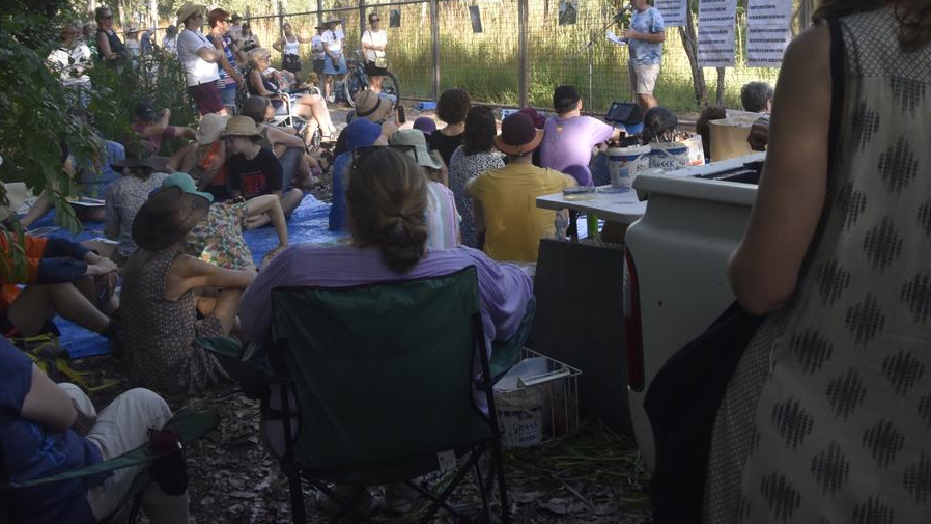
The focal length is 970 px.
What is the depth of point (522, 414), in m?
3.828
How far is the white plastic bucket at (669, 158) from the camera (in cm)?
478.5
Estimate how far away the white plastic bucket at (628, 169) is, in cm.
482.8
